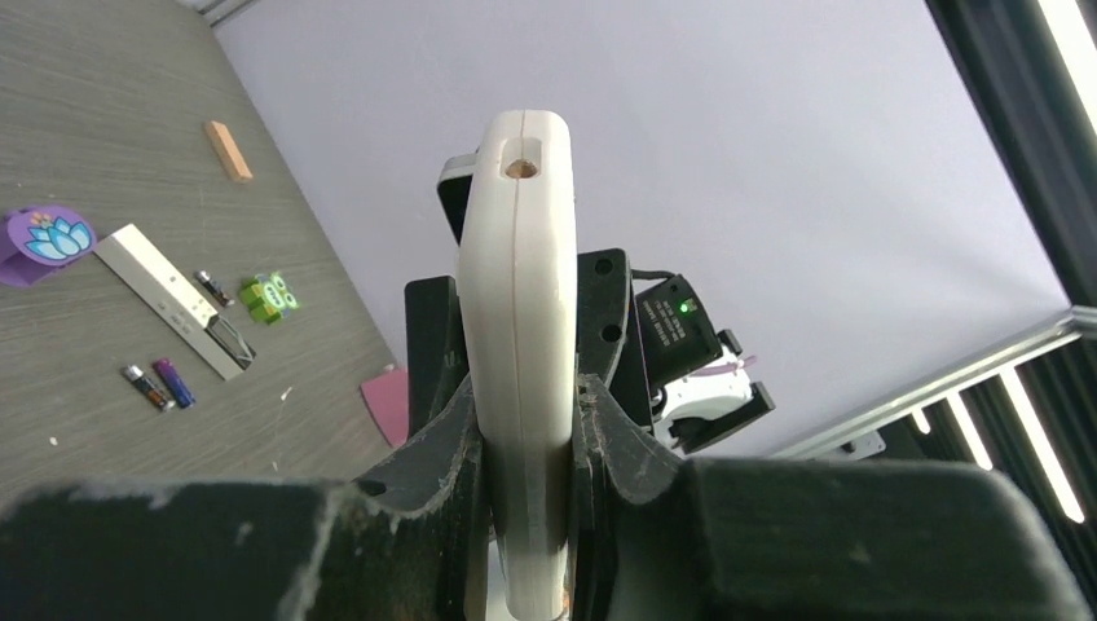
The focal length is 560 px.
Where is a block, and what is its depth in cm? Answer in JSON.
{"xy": [228, 150], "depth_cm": 67.8}
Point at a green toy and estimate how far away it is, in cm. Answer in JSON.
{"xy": [267, 296], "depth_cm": 59.6}
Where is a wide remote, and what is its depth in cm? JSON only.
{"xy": [518, 259], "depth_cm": 7.8}
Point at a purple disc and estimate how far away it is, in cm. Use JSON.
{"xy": [45, 242], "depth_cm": 37.2}
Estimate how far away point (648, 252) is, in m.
0.85
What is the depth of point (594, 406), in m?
0.11
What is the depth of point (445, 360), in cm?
22.7
